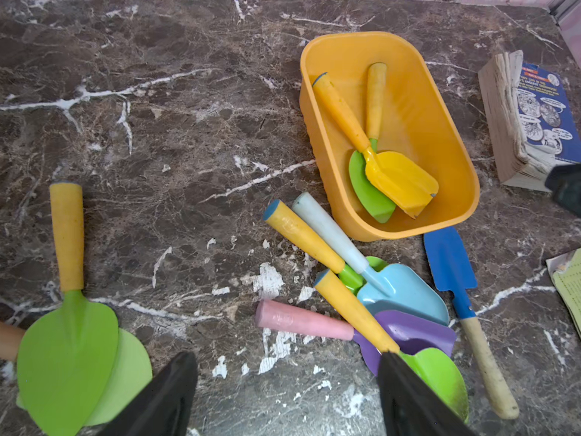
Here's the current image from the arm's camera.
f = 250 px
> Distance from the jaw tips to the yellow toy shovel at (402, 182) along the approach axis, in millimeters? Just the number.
236
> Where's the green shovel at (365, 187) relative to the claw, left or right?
right
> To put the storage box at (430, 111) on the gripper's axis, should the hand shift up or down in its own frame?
up
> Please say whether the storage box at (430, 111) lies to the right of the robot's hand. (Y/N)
Y.
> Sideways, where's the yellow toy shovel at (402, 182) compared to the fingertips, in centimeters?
right: 14.4
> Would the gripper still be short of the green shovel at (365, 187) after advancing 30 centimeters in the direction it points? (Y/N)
N.
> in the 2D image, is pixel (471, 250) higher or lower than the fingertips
Higher.
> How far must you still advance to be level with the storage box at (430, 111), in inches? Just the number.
10.8
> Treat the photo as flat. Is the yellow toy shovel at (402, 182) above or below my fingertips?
Above.
